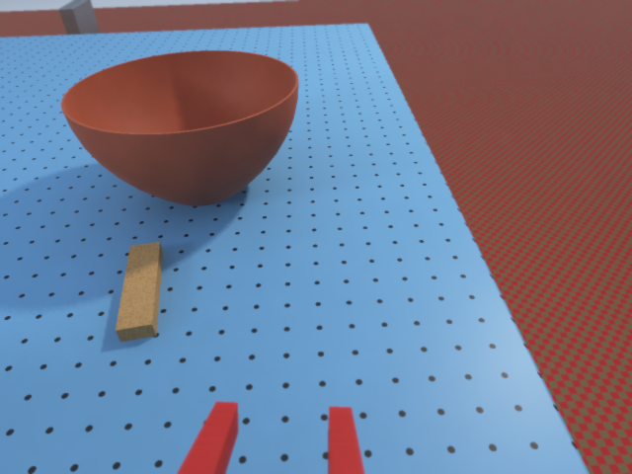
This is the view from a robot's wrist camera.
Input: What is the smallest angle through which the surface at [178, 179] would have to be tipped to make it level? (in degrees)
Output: 63 deg
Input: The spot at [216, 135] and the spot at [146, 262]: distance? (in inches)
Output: 3.2 inches
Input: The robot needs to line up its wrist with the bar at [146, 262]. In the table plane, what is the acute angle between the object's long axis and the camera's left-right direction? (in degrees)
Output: 78 deg
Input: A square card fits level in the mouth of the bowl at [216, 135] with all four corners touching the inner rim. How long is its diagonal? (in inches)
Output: 5.5 inches
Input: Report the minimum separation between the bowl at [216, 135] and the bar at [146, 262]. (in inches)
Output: 1.2 inches
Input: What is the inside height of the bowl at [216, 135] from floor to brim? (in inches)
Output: 2.8 inches
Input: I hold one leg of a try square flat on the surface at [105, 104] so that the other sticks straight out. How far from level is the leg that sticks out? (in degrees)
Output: 17 deg
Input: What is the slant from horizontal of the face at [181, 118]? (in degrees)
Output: 53 deg
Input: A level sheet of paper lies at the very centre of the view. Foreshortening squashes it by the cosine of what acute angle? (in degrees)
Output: 52 deg
